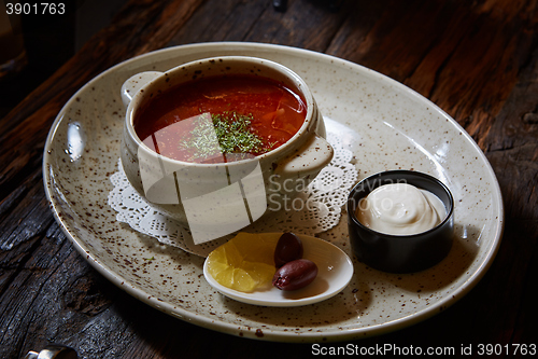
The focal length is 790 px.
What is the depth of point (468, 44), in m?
0.697
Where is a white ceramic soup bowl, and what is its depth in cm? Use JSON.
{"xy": [222, 181], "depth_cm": 46.8}
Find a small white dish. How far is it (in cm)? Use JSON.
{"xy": [305, 295], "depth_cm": 46.5}
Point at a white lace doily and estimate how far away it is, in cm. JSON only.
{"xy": [283, 220], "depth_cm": 52.7}
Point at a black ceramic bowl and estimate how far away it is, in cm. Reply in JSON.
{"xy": [400, 244], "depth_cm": 46.6}
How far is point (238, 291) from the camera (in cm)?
46.3
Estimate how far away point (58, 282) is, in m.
0.497
